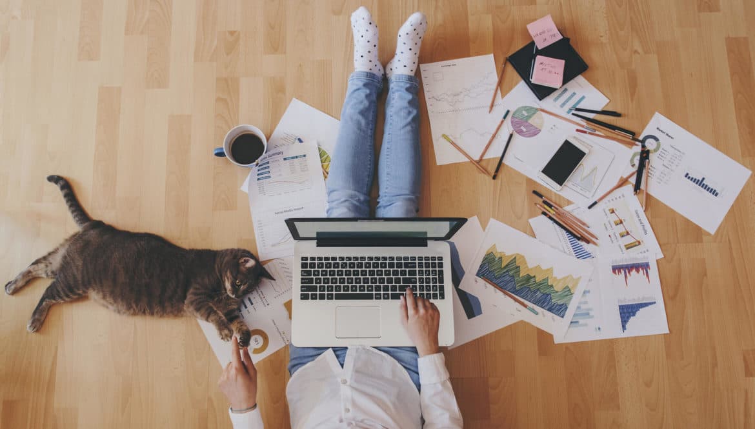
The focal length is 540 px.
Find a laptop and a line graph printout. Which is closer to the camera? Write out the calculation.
Laptop: pixel (368, 278), depth ≈ 120.5 cm
Line graph printout: pixel (528, 278), depth ≈ 136.3 cm
Compare the depths: 120.5 < 136.3
Closer: laptop
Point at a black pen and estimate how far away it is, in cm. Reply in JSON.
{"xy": [606, 124], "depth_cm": 143.6}
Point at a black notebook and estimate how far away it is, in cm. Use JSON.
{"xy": [553, 52], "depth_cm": 146.0}
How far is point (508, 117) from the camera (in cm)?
144.3
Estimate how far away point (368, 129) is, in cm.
139.8
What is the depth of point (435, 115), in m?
1.448
